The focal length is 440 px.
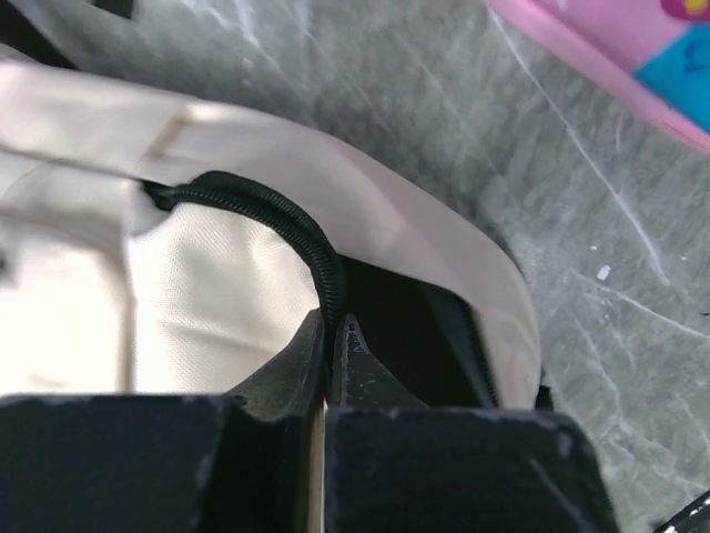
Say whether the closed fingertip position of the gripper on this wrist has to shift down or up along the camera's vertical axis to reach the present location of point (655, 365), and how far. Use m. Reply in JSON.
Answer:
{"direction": "down", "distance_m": 0.037}

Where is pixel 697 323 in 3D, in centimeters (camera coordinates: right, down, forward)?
(18.6, 2.9, 23.2)

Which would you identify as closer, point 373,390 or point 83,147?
point 373,390

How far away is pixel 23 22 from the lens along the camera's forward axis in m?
0.23

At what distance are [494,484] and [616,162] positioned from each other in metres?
0.24

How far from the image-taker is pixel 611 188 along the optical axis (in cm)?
22.3

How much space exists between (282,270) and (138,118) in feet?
0.33

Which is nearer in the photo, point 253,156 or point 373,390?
point 373,390

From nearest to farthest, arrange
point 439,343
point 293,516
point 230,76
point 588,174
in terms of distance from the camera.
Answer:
point 293,516, point 439,343, point 588,174, point 230,76

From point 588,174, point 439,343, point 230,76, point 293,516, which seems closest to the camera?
point 293,516

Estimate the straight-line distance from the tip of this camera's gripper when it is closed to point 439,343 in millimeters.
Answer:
47

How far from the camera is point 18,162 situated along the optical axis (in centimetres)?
19.0

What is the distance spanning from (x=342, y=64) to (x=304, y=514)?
0.22m

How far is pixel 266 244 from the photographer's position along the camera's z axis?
0.15 metres

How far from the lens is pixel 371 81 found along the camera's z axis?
235 millimetres

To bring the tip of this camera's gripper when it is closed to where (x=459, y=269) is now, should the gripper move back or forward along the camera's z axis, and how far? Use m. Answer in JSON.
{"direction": "forward", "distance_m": 0.036}

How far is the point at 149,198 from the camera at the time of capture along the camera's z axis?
0.17 meters

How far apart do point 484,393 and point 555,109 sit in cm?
14.7

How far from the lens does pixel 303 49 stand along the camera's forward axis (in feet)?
0.78

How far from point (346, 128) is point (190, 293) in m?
0.14

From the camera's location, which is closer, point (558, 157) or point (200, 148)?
point (200, 148)

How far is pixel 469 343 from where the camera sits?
17.6 cm

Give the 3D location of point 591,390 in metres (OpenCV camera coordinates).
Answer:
(0.142, 0.072, 0.257)

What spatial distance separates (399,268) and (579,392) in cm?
16.9

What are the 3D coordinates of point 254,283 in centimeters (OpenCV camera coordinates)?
(-3.6, 0.5, 15.8)

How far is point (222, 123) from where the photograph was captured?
18.9cm

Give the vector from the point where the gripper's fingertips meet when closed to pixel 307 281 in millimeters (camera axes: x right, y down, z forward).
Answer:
(-10, -13, 5)
